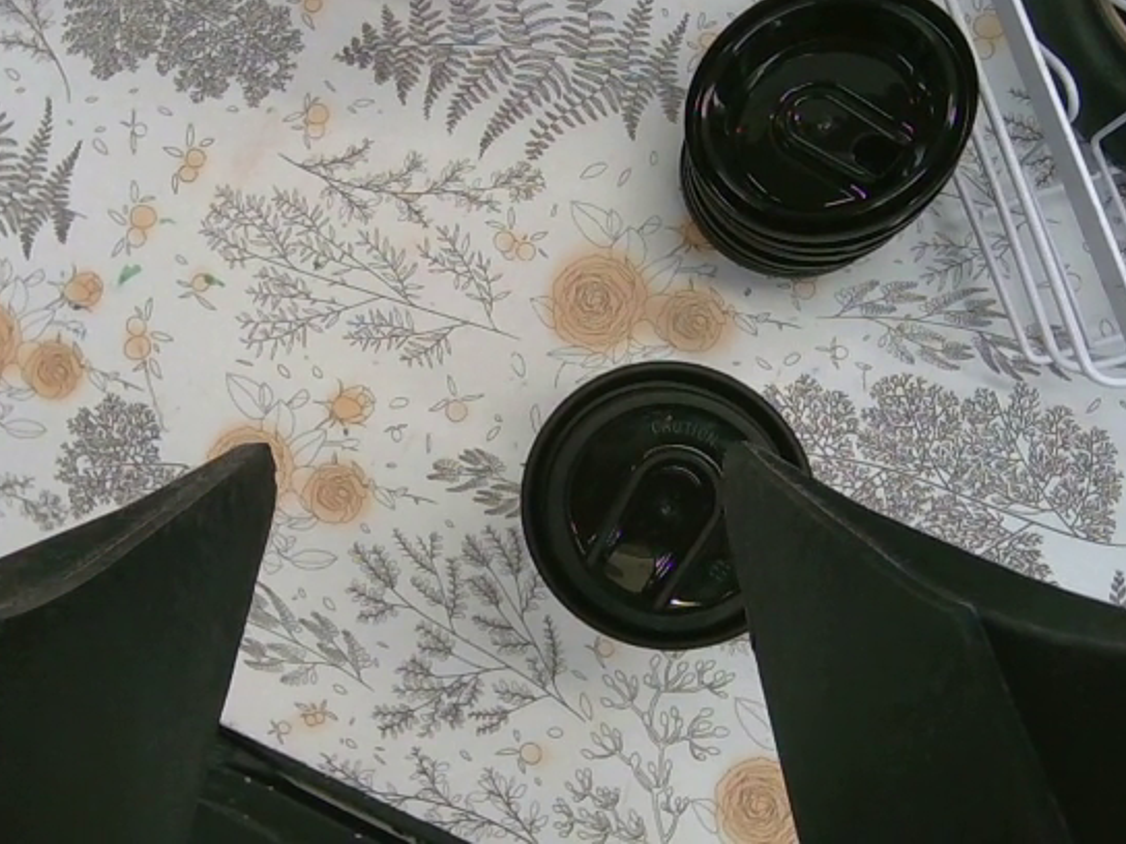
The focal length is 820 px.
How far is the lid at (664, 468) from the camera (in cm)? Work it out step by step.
True span ~ 8.7 cm
Endpoints: (602, 630), (704, 368)
Span in the image = sqrt((704 - 602)**2 + (630 - 368)**2) = 281 px
Depth = focal length * true span / span in the image = 820 * 8.7 / 281 = 25.4 cm
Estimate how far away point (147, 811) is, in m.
0.099
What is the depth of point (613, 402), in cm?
25.1
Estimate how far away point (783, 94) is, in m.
0.284
